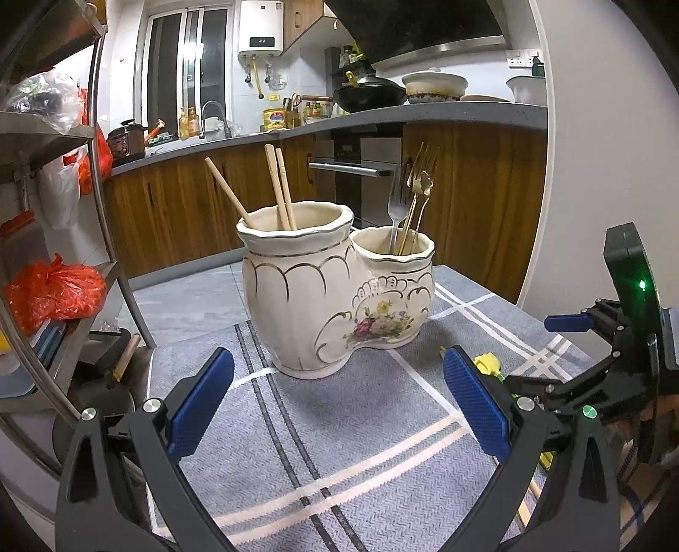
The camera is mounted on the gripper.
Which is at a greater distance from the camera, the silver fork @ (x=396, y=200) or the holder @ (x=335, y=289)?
The silver fork
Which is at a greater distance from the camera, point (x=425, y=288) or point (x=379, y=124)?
Point (x=379, y=124)
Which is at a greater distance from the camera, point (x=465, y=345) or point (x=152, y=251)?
Point (x=152, y=251)
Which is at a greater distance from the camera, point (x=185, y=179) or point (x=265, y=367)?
Point (x=185, y=179)
